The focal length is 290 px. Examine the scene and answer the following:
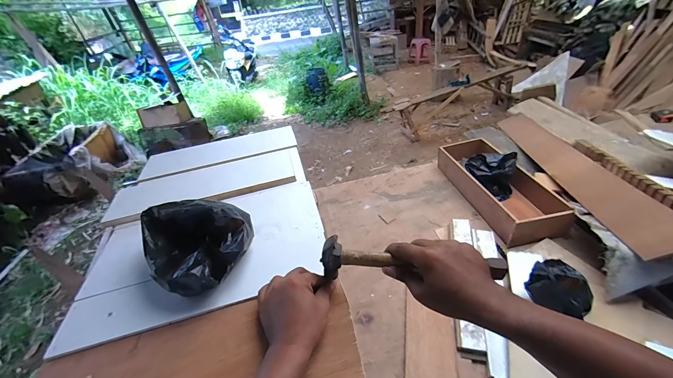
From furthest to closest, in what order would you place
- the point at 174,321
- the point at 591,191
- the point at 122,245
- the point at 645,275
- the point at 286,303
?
the point at 591,191 > the point at 645,275 > the point at 122,245 > the point at 174,321 > the point at 286,303

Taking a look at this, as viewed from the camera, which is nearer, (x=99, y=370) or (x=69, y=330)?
(x=99, y=370)

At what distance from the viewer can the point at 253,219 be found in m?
0.610

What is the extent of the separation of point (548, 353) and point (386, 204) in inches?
38.02

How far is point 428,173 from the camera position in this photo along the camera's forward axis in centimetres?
139.2

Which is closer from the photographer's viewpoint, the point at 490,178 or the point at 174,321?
the point at 174,321

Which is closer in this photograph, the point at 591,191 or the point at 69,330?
the point at 69,330

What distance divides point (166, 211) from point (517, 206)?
1199mm

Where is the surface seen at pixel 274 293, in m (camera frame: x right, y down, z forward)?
(-0.085, 0.143, 0.391)

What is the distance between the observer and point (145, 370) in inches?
15.66

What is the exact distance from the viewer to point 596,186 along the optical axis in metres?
0.960

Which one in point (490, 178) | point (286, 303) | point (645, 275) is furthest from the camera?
point (490, 178)

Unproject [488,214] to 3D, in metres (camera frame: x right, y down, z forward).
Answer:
(0.568, 0.096, 1.070)

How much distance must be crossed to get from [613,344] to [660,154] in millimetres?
1449

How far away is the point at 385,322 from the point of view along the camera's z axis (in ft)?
2.825

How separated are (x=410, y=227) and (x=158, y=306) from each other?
35.06 inches

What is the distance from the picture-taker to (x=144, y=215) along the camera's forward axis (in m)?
0.521

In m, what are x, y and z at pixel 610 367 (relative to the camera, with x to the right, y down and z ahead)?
(0.279, 0.181, 0.292)

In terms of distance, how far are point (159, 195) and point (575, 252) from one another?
4.078 feet

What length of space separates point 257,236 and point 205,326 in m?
0.178

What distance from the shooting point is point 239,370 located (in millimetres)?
381

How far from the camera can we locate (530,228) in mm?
941

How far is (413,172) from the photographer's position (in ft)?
4.673
